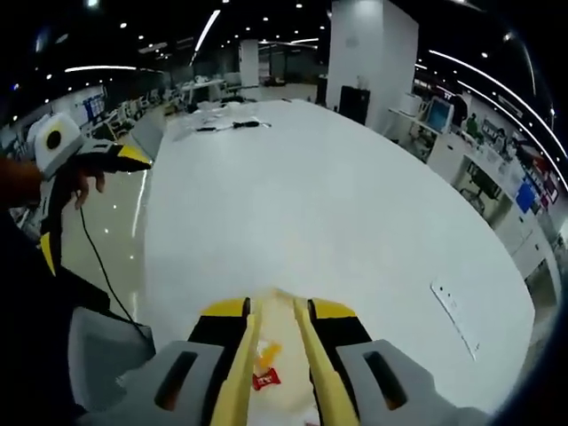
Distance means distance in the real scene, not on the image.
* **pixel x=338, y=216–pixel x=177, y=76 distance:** 652.7 cm
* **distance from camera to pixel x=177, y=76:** 397.5 cm
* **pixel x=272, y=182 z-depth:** 56.0 cm
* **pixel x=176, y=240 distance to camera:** 40.1 cm
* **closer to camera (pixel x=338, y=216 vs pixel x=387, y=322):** Pixel x=387, y=322
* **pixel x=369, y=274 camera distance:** 35.1 cm
